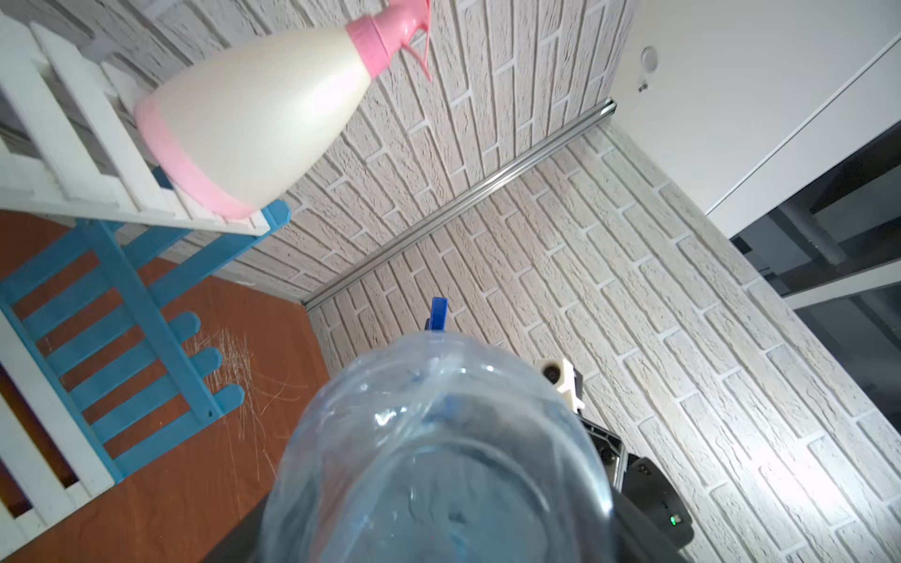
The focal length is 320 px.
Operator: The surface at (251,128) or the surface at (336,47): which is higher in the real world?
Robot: The surface at (336,47)
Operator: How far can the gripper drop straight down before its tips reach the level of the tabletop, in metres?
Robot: Approximately 0.375 m
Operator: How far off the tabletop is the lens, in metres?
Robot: Approximately 0.409 m
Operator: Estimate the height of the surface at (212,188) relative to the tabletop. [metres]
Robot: Approximately 0.298 m
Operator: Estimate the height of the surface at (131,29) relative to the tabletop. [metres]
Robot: Approximately 0.236 m
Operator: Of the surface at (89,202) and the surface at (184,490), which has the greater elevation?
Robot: The surface at (89,202)
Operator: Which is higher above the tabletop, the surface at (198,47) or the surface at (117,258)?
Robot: The surface at (198,47)
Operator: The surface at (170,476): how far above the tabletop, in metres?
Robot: Approximately 0.000 m
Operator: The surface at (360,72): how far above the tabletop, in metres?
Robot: Approximately 0.412 m
